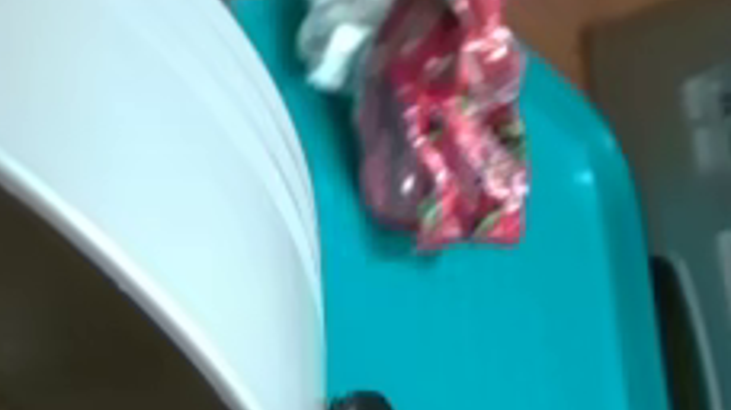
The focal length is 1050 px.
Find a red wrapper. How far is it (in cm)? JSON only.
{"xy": [437, 78], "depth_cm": 36.5}
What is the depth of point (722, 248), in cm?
52.7
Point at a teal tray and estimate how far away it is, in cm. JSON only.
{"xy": [495, 337], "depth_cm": 42.3}
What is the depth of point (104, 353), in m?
0.124
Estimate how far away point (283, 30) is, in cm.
38.1
